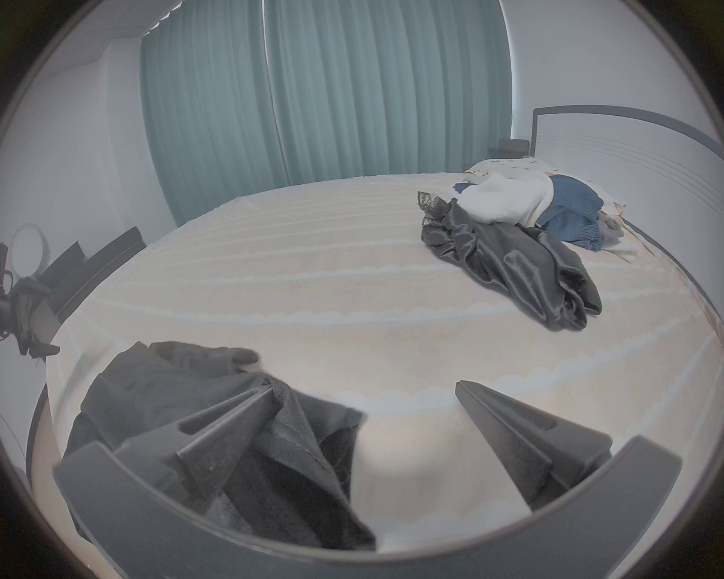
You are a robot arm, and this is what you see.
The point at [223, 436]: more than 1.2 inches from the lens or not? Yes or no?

yes

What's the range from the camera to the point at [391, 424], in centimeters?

around 10.5 centimeters

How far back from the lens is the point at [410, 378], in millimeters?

around 128 millimeters

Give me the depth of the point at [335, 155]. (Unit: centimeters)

around 125.8 centimeters

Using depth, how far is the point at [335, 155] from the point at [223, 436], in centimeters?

around 159.8 centimeters

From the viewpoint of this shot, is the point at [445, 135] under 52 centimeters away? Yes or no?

no

